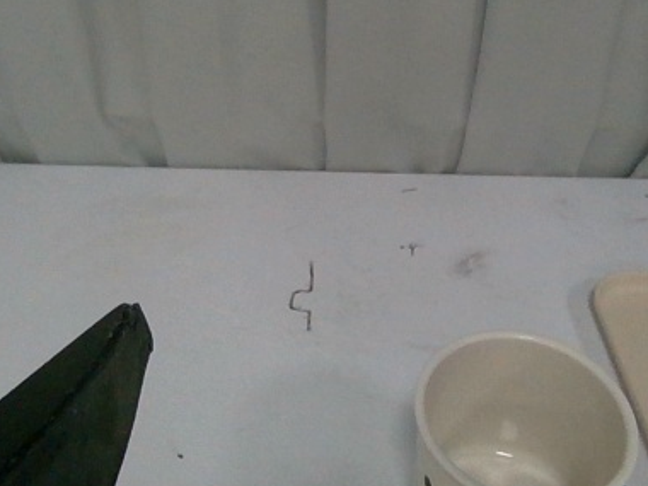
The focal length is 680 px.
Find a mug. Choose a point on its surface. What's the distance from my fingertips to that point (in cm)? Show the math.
Where the fingertips would meet: at (408, 310), depth ≈ 10.2 cm
Mug: at (526, 428), depth ≈ 36.9 cm
Forward = object depth - fingertip depth = 36.9 - 10.2 = 26.7 cm
Right of the fingertips ≈ 8.7 cm
Down from the fingertips ≈ 12.1 cm
Straight-line distance = √(forward² + right² + down²) = √(26.7² + 8.7² + 12.1²) = 30.6 cm
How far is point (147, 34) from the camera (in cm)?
53.0
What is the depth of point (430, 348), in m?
0.45
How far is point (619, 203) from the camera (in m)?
0.60
